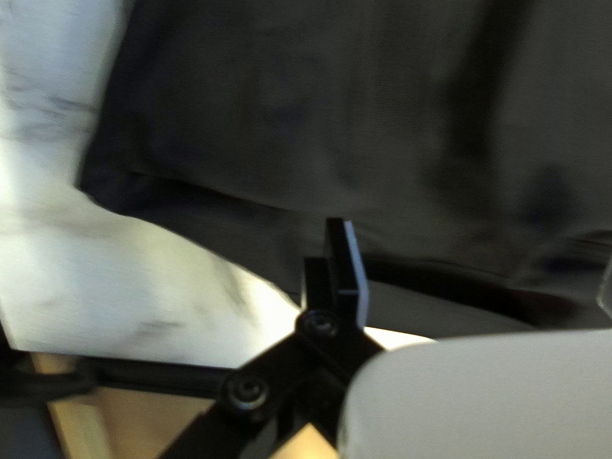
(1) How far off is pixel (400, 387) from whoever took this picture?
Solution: I'd say 71 millimeters.
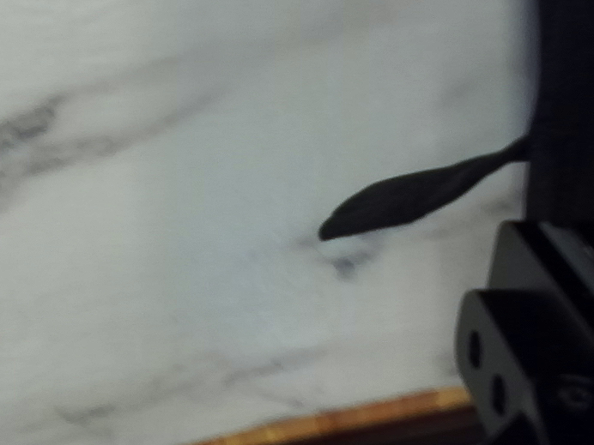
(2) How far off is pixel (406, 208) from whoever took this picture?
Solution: I'd say 334 millimeters.
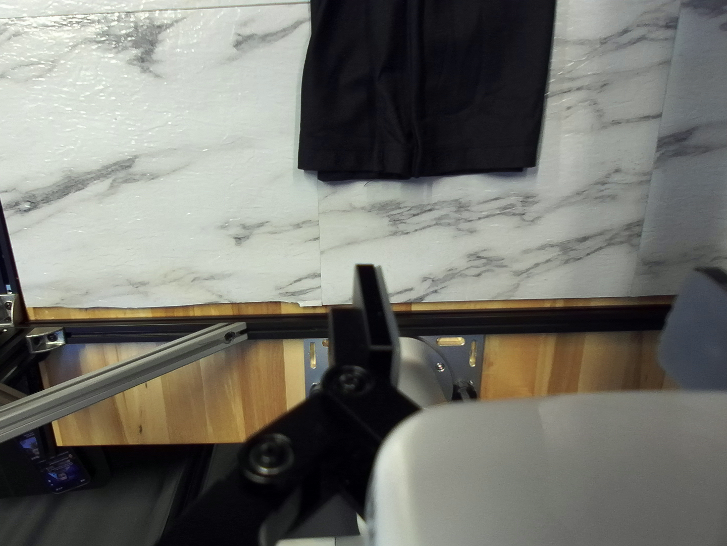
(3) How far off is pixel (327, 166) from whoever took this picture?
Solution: I'd say 472 millimeters.
